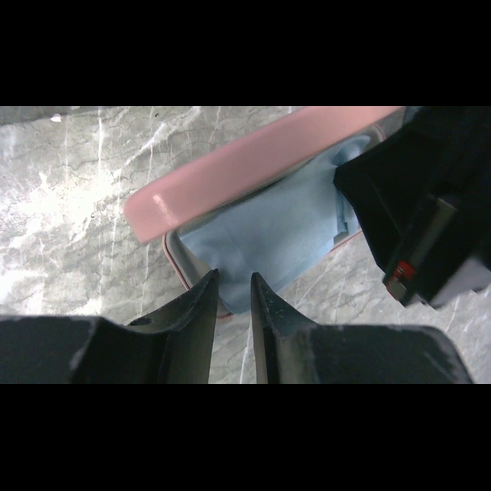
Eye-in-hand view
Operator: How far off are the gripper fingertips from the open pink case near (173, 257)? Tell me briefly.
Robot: 0.039 meters.
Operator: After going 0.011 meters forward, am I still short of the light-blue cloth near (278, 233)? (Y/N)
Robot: Y.
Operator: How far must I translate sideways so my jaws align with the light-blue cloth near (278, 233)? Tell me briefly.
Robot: Looks like 0.027 meters to the right.
